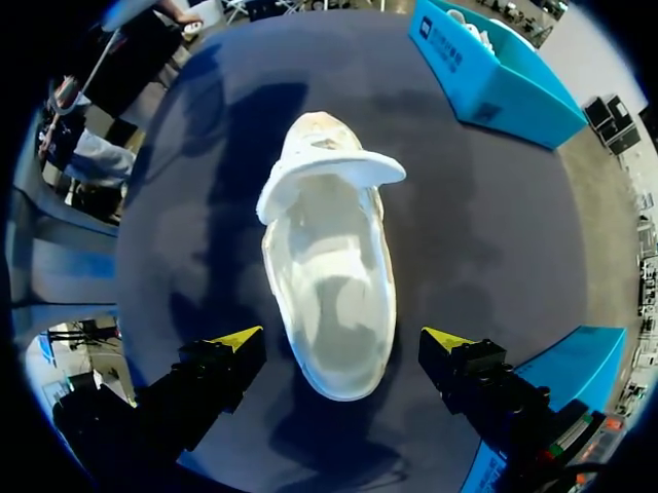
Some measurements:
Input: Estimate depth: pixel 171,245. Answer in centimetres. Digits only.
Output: 24
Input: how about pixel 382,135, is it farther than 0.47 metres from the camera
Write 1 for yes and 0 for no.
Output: 0
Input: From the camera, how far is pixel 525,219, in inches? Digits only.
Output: 10
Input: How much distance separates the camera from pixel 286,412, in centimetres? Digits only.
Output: 22
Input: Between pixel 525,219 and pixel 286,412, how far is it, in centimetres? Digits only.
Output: 45
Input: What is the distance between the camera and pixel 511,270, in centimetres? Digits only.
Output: 24
